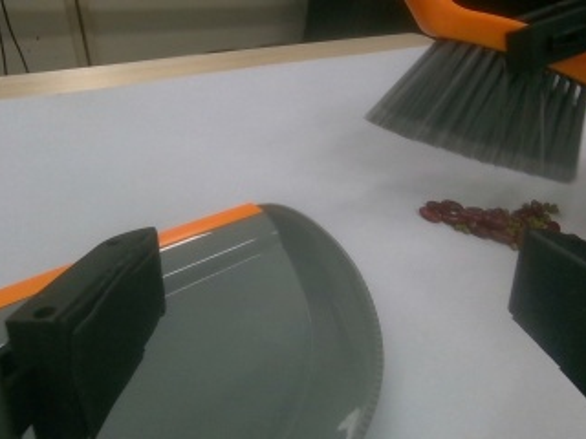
**Question:** Estimate the true distance between the bristles @ <486, 110> and the beans @ <493, 220>. Report lengths in inches.
**Answer:** Best guess: 3.1 inches.

**Question:** The bristles @ <486, 110> — depth (inches)?
**Answer:** Depth: 9.2 inches.

**Question:** The point at <425, 198> — depth (inches)?
**Answer:** 11.1 inches.

**Question:** Out of the point at <390, 174> and the dustpan @ <257, 321>, which one is the farther away?
**Answer:** The point at <390, 174>, it's more distant.

**Question:** Using depth, how far is the point at <533, 79> from the dustpan @ <257, 321> (inches)?
**Answer:** Just about 8.2 inches.

